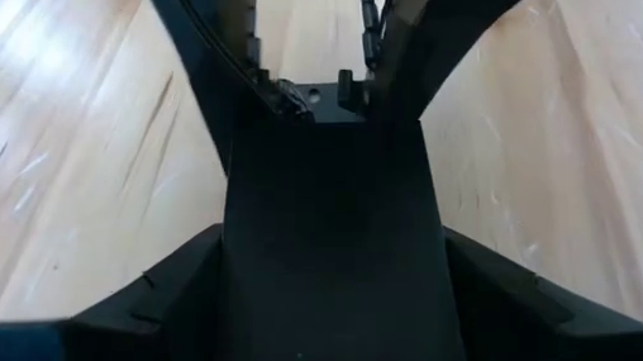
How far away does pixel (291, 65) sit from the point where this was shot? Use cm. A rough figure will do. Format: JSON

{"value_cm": 20}

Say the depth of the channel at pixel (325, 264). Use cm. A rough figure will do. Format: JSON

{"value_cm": 9}

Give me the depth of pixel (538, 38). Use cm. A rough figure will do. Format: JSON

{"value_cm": 20}

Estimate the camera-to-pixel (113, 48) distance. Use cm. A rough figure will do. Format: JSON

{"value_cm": 21}

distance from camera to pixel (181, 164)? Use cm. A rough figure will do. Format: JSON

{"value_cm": 17}

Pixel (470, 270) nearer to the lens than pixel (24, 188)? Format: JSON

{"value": true}

